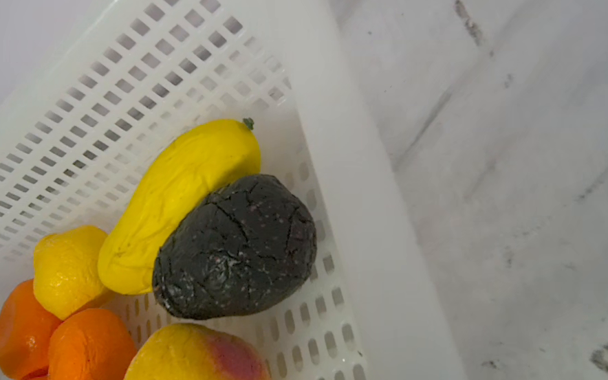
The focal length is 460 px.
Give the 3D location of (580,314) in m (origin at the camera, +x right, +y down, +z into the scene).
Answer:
(0.095, 0.040, 0.165)

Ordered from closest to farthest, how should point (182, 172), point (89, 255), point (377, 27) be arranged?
point (182, 172) → point (377, 27) → point (89, 255)

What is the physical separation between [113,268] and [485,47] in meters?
0.210

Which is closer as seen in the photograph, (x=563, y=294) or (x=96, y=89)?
(x=563, y=294)

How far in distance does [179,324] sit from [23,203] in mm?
149

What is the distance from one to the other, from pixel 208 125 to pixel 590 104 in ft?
0.550

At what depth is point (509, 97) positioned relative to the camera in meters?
0.198

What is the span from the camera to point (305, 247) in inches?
7.60

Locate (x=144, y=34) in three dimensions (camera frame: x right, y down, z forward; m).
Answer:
(-0.077, -0.070, 0.218)

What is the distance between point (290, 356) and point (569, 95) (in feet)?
0.511

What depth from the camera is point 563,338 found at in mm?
165

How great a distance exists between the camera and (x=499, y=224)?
188mm

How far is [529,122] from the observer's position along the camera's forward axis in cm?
19.1

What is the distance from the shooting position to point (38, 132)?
0.241 meters

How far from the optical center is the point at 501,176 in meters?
0.193

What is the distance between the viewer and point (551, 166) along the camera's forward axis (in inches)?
7.19

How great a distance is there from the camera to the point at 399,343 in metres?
0.091

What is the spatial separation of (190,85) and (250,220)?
3.43 inches

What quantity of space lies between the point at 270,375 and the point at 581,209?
5.46 inches

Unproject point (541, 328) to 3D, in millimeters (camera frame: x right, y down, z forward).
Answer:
(84, 46, 170)

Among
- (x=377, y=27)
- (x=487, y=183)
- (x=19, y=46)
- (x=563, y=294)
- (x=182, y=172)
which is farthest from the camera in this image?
(x=19, y=46)

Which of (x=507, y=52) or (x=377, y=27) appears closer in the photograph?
(x=507, y=52)

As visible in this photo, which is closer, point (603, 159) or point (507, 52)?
point (603, 159)
